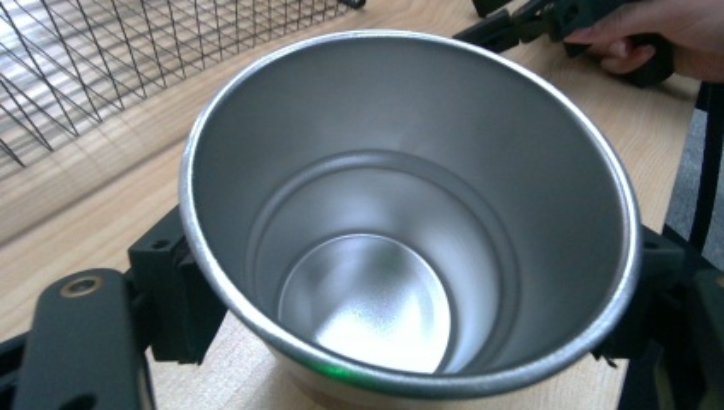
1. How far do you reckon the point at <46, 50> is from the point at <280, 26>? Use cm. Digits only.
15.0
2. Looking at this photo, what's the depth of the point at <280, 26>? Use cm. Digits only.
27.6
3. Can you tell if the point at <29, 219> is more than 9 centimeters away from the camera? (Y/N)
Y.
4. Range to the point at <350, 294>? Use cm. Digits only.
11.8
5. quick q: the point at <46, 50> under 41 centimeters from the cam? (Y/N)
Y.
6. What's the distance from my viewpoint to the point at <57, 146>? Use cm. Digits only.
18.8
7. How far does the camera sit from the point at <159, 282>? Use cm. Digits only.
6.9
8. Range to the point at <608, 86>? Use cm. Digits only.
26.7
